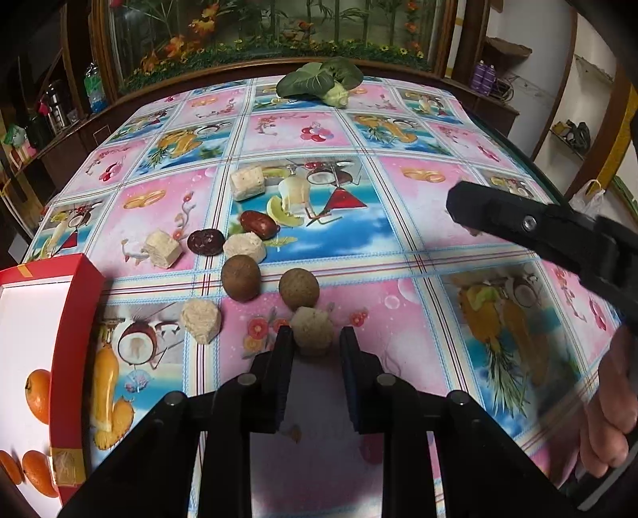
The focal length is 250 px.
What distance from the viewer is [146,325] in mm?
128

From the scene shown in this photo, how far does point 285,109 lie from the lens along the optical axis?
1.069 ft

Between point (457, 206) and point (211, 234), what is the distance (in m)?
0.14

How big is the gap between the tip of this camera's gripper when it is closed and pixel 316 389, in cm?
3.0

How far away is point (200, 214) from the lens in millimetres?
185

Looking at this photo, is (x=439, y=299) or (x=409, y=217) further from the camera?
(x=409, y=217)

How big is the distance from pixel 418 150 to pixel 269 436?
0.32 m

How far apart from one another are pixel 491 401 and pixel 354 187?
0.647ft

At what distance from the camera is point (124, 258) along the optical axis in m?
0.16

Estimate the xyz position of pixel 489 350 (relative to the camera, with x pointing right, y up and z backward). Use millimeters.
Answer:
(113, -53, -126)

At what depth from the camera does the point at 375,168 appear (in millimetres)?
227

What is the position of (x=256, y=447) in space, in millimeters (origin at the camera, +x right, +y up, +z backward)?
(-29, -87, -95)

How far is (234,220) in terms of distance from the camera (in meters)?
0.18

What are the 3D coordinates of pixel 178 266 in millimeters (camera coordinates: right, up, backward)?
(-98, 2, -155)

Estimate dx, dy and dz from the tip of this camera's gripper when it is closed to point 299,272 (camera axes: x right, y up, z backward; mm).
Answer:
(-9, 33, -2)

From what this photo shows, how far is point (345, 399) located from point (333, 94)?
0.40 meters

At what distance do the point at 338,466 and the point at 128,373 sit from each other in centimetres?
13.1

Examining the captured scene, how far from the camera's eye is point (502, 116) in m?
0.98

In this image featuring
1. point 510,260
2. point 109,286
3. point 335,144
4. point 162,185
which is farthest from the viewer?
point 335,144

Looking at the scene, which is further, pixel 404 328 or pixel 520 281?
pixel 520 281

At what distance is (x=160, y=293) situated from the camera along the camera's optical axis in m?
0.14

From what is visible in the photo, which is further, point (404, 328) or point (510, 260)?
point (510, 260)

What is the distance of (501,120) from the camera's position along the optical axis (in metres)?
1.00

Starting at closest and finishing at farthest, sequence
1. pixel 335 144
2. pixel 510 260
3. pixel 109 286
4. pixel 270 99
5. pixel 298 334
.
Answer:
pixel 298 334 < pixel 109 286 < pixel 510 260 < pixel 335 144 < pixel 270 99

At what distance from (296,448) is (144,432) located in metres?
0.07

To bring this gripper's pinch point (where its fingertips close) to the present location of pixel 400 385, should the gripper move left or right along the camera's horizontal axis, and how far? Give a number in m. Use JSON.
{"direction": "right", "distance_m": 0.029}

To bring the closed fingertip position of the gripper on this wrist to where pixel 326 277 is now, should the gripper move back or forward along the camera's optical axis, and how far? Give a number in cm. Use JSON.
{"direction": "forward", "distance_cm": 2.4}
